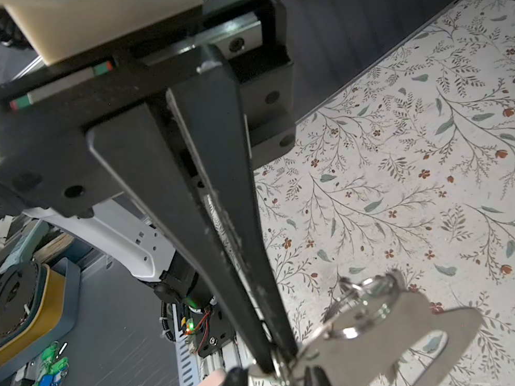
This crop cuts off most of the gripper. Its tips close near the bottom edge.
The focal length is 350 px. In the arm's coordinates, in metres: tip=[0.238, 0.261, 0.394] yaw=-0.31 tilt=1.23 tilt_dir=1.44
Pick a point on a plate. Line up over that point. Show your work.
Plate: pixel (390, 341)
Where the gripper would land: (272, 385)
Offset right in the picture ≈ 0.032 m
Offset up in the picture ≈ 0.009 m
Picture right, in the arm's axes = (cos(yaw), sin(yaw)) = (cos(-0.31), sin(-0.31)) = (0.952, -0.305)
Picture up, in the arm's axes = (-sin(yaw), cos(yaw)) = (0.305, 0.952)
Move = offset right × picture right + offset up × picture up = 0.032 × (0.952, -0.305) + 0.009 × (0.305, 0.952) = (0.033, -0.001) m
Target = tip + move = (0.238, 0.261) + (0.033, -0.001) = (0.271, 0.260) m
Length of the move = √(0.033² + (-0.001)²) = 0.033 m
Lined up before the move (within 0.02 m)? 0.033 ≥ 0.02, so no
